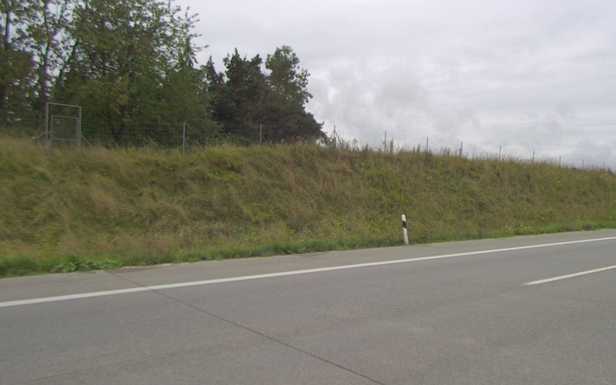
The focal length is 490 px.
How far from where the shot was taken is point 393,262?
11.9m

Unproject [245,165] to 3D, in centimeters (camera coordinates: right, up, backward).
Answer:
(-265, 111, -2165)

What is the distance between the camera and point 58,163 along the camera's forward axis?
1781 centimetres

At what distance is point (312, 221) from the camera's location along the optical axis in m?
20.4

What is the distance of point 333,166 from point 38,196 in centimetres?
1266

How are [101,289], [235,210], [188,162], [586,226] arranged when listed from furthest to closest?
[586,226] > [188,162] > [235,210] > [101,289]

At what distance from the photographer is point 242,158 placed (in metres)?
22.0

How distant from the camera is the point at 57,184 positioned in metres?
16.8

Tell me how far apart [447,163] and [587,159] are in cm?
2337

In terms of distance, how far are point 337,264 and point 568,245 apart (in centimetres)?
942

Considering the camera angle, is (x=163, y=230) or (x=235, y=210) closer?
(x=163, y=230)

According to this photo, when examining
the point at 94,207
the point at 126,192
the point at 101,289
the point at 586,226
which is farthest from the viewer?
the point at 586,226

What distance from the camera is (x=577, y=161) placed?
4436cm

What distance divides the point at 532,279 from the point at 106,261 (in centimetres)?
940

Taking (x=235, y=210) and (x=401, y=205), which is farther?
(x=401, y=205)

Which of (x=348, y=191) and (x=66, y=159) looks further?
(x=348, y=191)

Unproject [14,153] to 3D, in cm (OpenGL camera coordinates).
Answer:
(-966, 124, -1706)

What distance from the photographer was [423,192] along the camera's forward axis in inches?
1039

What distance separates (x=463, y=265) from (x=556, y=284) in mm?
2831

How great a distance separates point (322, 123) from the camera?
152ft

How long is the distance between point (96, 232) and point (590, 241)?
56.6 ft

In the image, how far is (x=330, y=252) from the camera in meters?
14.2

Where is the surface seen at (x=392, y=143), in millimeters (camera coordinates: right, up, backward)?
(5174, 2900, -29582)
